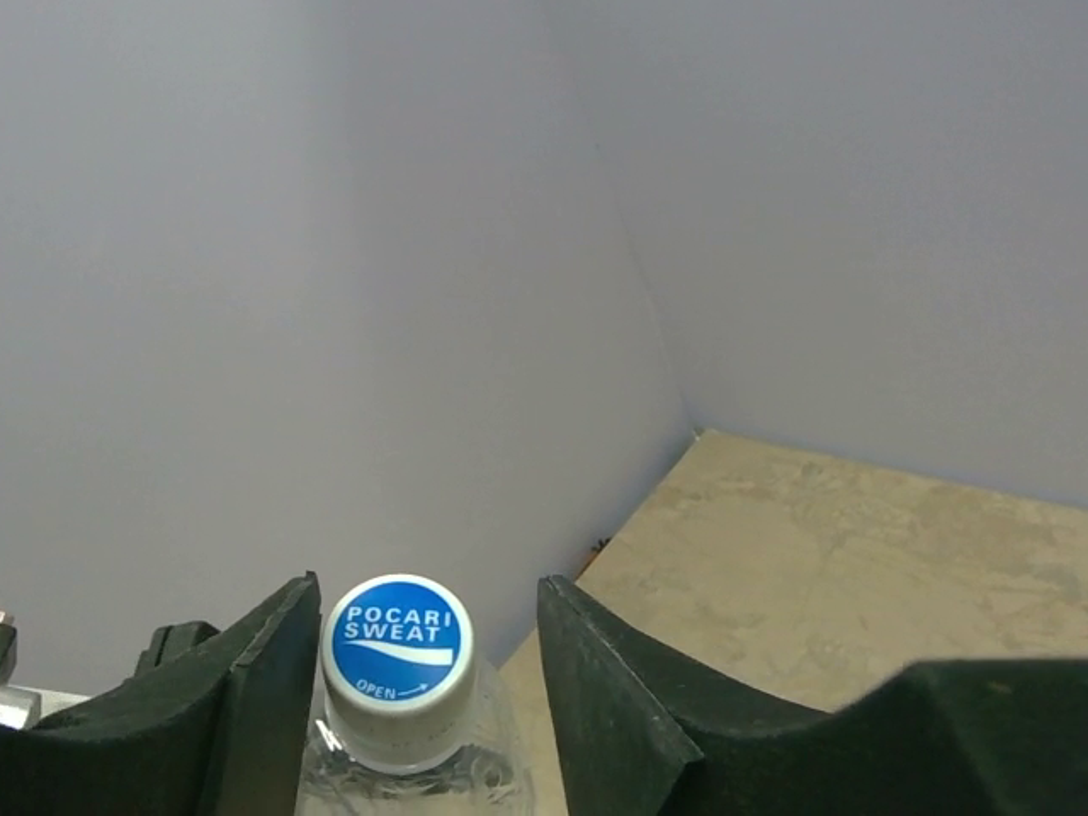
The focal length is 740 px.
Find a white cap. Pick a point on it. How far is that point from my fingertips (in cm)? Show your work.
Where the fingertips would meet: at (427, 598), depth ≈ 14.6 cm
White cap: at (398, 645), depth ≈ 13.8 cm
Ahead = object depth - fingertip depth = 13.8 - 14.6 = -0.8 cm
Right of the fingertips ≈ -0.5 cm
Down from the fingertips ≈ 0.7 cm
Distance = sqrt(ahead^2 + right^2 + down^2) = sqrt((-0.8)^2 + (-0.5)^2 + 0.7^2) = 1.2 cm
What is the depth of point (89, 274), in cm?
52.3
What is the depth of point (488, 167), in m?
0.702
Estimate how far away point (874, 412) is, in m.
0.740
